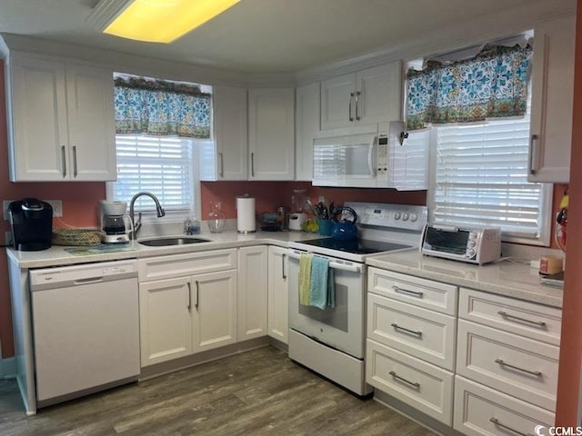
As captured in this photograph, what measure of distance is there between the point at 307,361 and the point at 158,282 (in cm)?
119

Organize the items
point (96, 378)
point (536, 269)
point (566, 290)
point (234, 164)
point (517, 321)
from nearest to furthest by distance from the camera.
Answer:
1. point (566, 290)
2. point (517, 321)
3. point (536, 269)
4. point (96, 378)
5. point (234, 164)

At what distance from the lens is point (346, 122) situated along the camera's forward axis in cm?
328

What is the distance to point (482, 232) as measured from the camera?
95.5 inches

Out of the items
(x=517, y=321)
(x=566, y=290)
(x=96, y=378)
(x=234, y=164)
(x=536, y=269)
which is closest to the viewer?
(x=566, y=290)

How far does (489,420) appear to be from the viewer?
2115 millimetres

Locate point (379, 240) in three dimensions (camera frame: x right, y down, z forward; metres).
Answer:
(0.69, 0.17, 3.38)

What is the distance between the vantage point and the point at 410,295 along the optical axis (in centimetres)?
245

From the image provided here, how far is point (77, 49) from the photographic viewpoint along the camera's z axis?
294 cm

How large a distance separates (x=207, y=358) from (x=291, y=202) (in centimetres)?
167

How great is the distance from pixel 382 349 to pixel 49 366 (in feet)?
6.51

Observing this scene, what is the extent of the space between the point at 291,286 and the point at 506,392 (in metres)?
1.61

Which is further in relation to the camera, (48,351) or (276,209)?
(276,209)

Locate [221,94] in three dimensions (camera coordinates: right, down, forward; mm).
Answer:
(-583, -1039, 3658)

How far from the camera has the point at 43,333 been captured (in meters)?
2.56

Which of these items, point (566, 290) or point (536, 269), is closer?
point (566, 290)

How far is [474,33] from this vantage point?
252 centimetres

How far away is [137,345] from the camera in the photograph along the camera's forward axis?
2912mm

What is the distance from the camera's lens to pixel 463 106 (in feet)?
8.67

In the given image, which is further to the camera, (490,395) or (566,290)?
(490,395)

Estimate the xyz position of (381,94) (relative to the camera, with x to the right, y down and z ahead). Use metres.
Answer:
(0.63, -0.86, 3.03)

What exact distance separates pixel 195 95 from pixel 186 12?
1492 mm

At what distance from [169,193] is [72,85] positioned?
1131 millimetres
